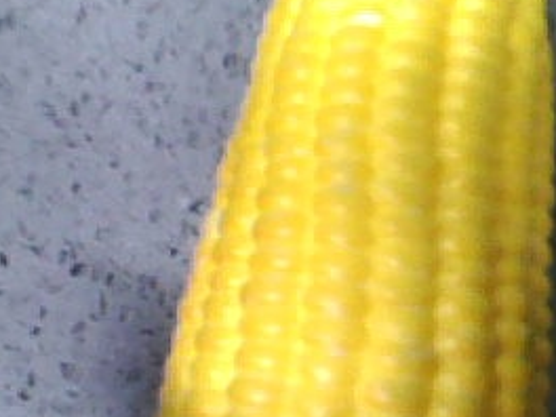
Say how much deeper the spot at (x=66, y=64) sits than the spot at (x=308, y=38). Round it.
5cm
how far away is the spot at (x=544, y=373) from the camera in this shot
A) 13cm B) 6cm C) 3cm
A) 13cm
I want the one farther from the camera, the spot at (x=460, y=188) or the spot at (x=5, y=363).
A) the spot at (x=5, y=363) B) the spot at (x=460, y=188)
A) the spot at (x=5, y=363)
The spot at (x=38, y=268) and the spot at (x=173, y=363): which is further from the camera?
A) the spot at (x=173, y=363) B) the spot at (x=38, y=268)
B) the spot at (x=38, y=268)
